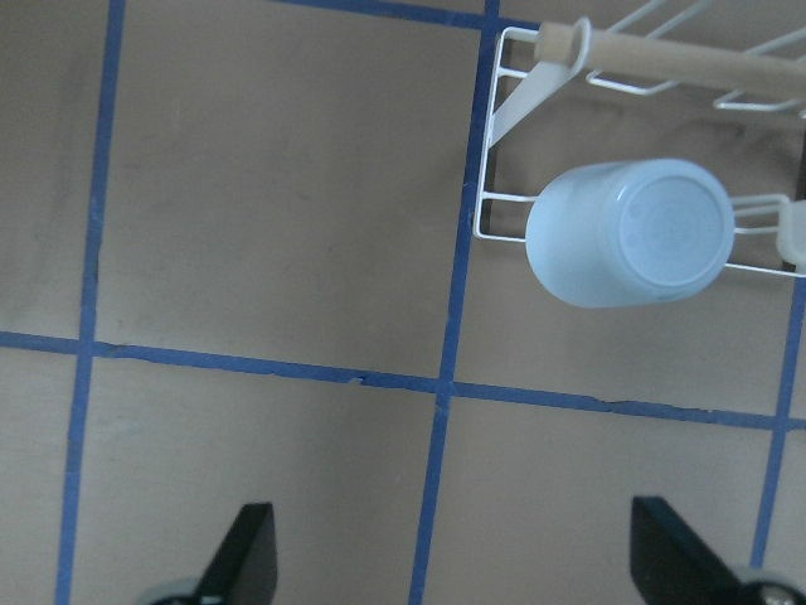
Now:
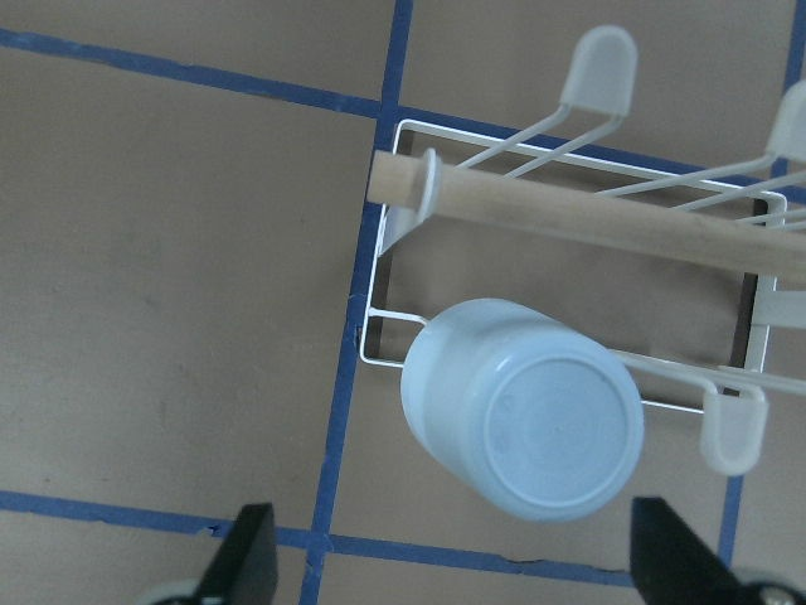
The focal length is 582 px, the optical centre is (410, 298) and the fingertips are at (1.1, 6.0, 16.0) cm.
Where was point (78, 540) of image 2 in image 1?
[256, 389]
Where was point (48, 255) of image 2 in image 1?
[220, 161]
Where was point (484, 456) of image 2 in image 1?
[619, 251]
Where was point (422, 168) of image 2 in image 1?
[579, 30]
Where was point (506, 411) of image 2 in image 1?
[634, 218]
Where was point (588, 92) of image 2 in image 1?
out of view
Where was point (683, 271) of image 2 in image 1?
[748, 151]
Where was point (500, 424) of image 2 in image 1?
[630, 227]
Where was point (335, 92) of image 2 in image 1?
[446, 9]
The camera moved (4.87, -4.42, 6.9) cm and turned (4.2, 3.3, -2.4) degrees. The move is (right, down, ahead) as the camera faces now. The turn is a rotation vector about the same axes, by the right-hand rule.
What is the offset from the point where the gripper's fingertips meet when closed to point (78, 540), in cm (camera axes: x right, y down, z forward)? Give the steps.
Match in image 1: (256, 389)
Lens distortion: small
Without the rotation = (256, 389) rotated by (-4.2, -3.3, 2.4) degrees = (212, 428)
Parallax in x = 212 - 78 = 134 px
Pixels from centre = 212 - 410 = -198 px
Depth = (focal length * move right - pixels from centre * move ahead) / parallax = (582 * 4.87 - (-198) * 6.9) / 134 = (2834.34 - (-1366.2)) / 134 = 4200.54 / 134 = 31.3 cm
Right of the camera = (x - centre x) * depth / focal length = (78 - 410) * 31.3 / 582 = -17.9 cm
Down from the camera = (y - centre y) * depth / focal length = (540 - 298) * 31.3 / 582 = 13.0 cm
From the fingertips = (right, down, depth) - fingertips = (-17.9, 13.0, 31.3) - (1.1, 6.0, 16.0) = (-19.0, 7.0, 15.3) cm
Would the fingertips close on that exact spot? no
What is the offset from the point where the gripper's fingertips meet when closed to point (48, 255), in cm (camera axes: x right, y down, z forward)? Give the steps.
Match in image 1: (220, 161)
Lens distortion: small
Without the rotation = (220, 161) rotated by (-4.2, -3.3, 2.4) degrees = (190, 195)
Parallax in x = 190 - 48 = 142 px
Pixels from centre = 190 - 410 = -220 px
Depth = (focal length * move right - pixels from centre * move ahead) / parallax = (582 * 4.87 - (-220) * 6.9) / 142 = (2834.34 - (-1518)) / 142 = 4352.34 / 142 = 30.7 cm
Right of the camera = (x - centre x) * depth / focal length = (48 - 410) * 30.7 / 582 = -19.1 cm
Down from the camera = (y - centre y) * depth / focal length = (255 - 298) * 30.7 / 582 = -2.3 cm
From the fingertips = (right, down, depth) - fingertips = (-19.1, -2.3, 30.7) - (1.1, 6.0, 16.0) = (-20.2, -8.3, 14.7) cm
Would the fingertips close on that exact spot? no
